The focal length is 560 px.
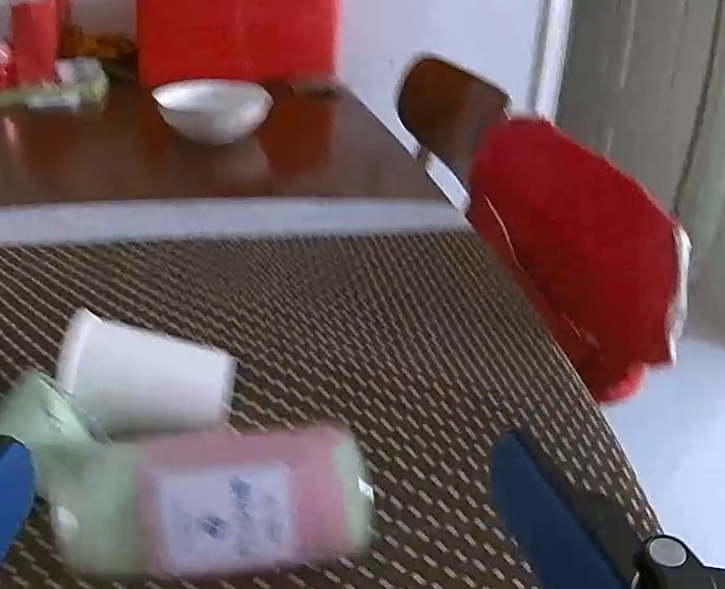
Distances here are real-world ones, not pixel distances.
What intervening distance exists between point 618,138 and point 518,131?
1746mm

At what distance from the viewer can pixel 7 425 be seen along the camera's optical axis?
247 millimetres

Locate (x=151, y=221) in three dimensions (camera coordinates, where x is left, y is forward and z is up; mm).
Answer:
(214, 543, 75)

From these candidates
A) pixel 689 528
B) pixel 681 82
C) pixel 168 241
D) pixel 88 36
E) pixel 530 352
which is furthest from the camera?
pixel 681 82

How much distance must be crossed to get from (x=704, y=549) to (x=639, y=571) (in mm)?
1487

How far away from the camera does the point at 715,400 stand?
5.254ft

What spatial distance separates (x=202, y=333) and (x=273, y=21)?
861 millimetres

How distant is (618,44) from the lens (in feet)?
6.693

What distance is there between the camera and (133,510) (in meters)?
0.208

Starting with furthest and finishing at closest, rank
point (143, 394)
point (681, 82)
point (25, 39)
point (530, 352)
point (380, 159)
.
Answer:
1. point (681, 82)
2. point (25, 39)
3. point (380, 159)
4. point (530, 352)
5. point (143, 394)

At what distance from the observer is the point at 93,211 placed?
0.552 metres

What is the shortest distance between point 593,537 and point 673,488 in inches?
60.97

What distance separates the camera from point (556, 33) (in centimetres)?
139.0

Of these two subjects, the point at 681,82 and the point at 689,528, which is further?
the point at 681,82

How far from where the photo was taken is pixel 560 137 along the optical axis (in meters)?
0.697

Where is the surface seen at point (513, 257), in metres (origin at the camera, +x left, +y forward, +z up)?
(-0.203, 0.733, 0.048)

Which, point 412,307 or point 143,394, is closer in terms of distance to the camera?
point 143,394

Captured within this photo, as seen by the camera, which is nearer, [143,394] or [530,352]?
[143,394]

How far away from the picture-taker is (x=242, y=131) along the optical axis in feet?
2.608

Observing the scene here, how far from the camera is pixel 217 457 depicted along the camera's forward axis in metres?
0.233

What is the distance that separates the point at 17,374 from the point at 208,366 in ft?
0.524

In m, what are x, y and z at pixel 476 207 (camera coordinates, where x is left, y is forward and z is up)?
(-0.174, 0.835, 0.129)

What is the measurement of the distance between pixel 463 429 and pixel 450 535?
0.082 metres
